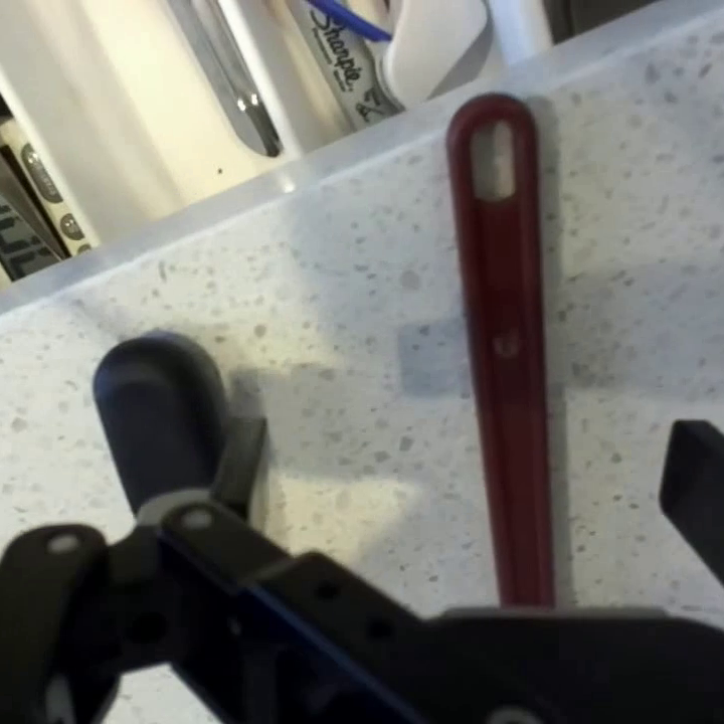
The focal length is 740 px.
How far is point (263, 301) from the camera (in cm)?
19.0
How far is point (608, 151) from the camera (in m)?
0.166
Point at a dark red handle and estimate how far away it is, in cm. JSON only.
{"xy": [507, 301], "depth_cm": 17.8}
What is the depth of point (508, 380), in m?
0.188
